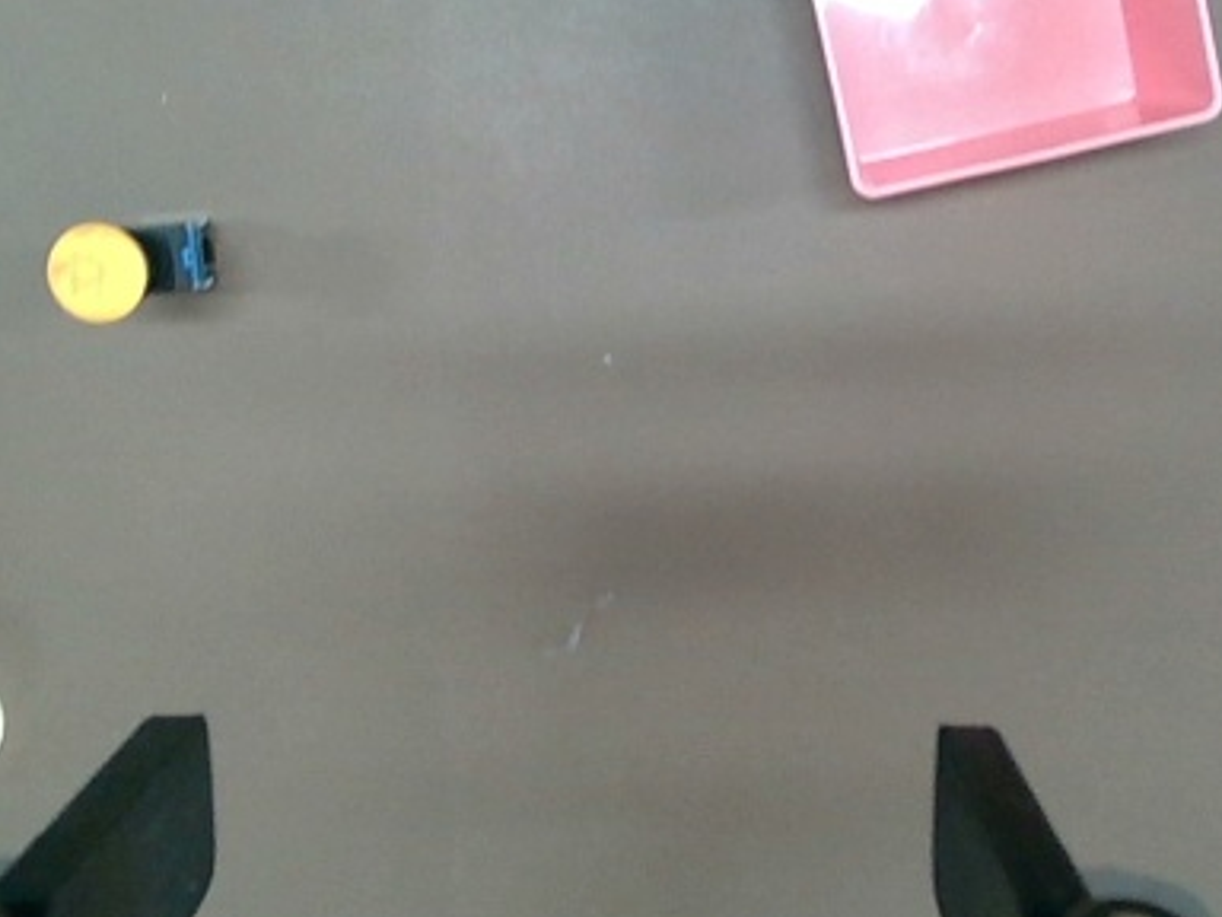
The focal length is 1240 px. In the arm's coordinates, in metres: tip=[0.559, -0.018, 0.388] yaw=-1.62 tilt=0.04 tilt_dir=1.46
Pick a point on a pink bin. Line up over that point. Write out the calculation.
Pink bin: pixel (1016, 17)
Going straight down, the gripper lands at: (673, 342)
Gap right in the picture ≈ 0.148 m
Gap up in the picture ≈ 0.140 m
Picture right, in the arm's axes = (cos(yaw), sin(yaw)) = (cos(-1.62), sin(-1.62)) = (-0.049, -0.999)
Picture up, in the arm's axes = (-sin(yaw), cos(yaw)) = (0.999, -0.049)
Move = gap right * picture right + gap up * picture up = 0.148 * (-0.049, -0.999) + 0.140 * (0.999, -0.049) = (0.133, -0.155) m
Goal = tip + move = (0.559, -0.018) + (0.133, -0.155) = (0.692, -0.173) m
Length of the move = sqrt(0.133^2 + (-0.155)^2) = 0.204 m
Lined up already (within 0.02 m)? 0.204 >= 0.02, so no
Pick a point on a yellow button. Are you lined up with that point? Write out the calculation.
Yellow button: pixel (97, 269)
Going straight down, the gripper lands at: (673, 342)
Gap right in the picture ≈ -0.222 m
Gap up in the picture ≈ 0.040 m
Picture right, in the arm's axes = (cos(yaw), sin(yaw)) = (cos(-1.62), sin(-1.62)) = (-0.049, -0.999)
Picture up, in the arm's axes = (-sin(yaw), cos(yaw)) = (0.999, -0.049)
Move = gap right * picture right + gap up * picture up = -0.222 * (-0.049, -0.999) + 0.040 * (0.999, -0.049) = (0.051, 0.220) m
Goal = tip + move = (0.559, -0.018) + (0.051, 0.220) = (0.610, 0.202) m
Length of the move = sqrt(0.051^2 + 0.220^2) = 0.226 m
Lined up (within 0.02 m)? 0.226 >= 0.02, so no
